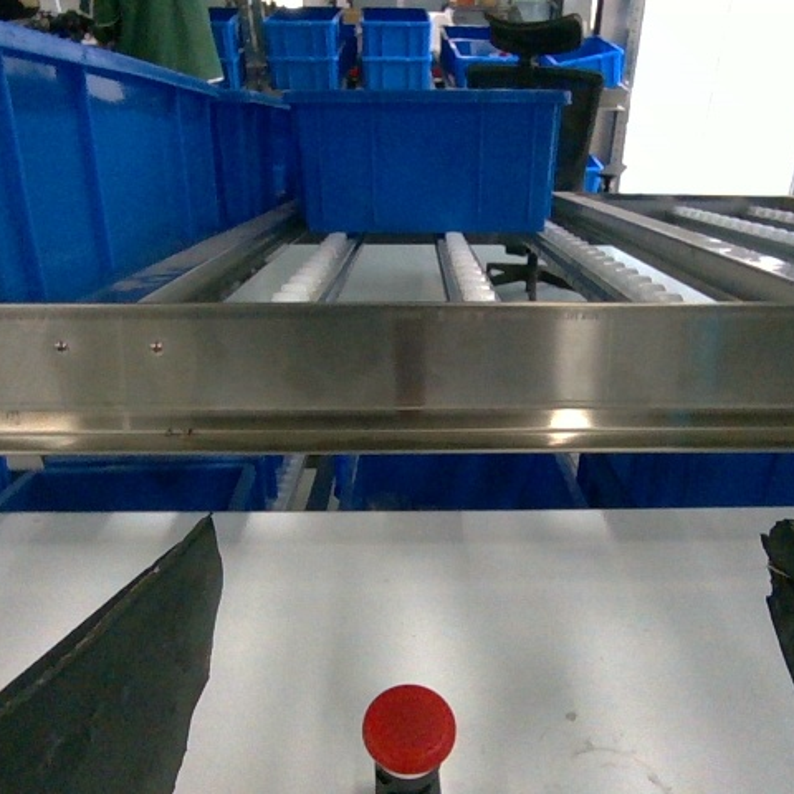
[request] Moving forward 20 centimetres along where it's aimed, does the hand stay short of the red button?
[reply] nope
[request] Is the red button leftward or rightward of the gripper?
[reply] left
